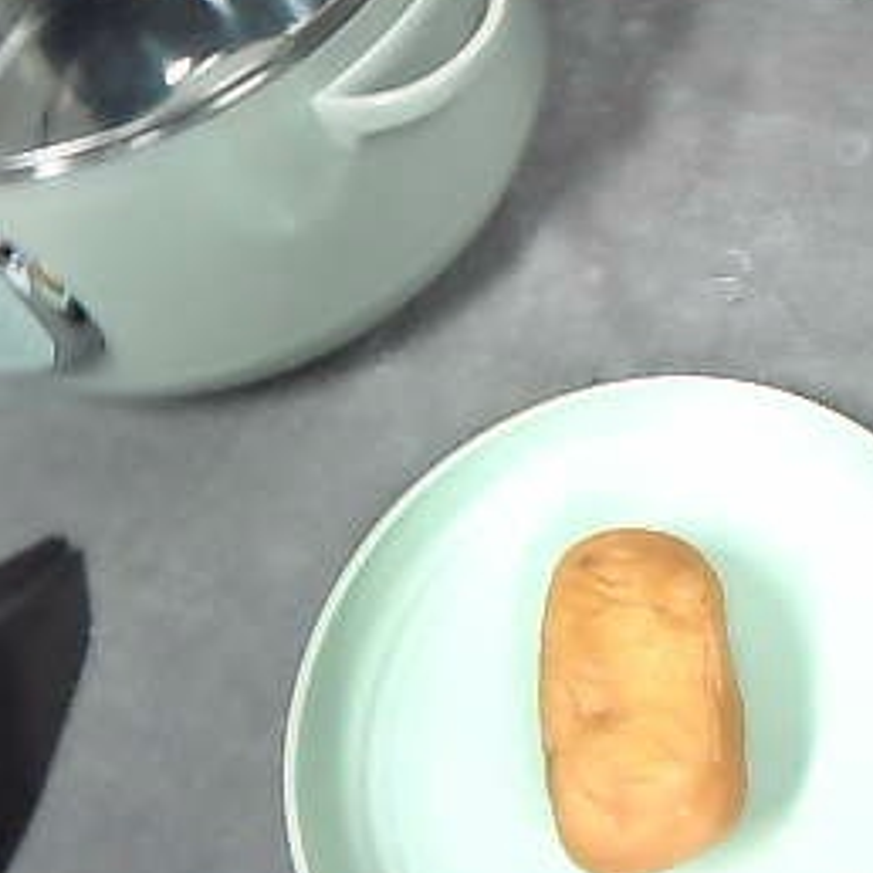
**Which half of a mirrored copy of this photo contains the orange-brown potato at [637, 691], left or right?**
left

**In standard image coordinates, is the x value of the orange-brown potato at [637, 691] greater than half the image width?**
yes

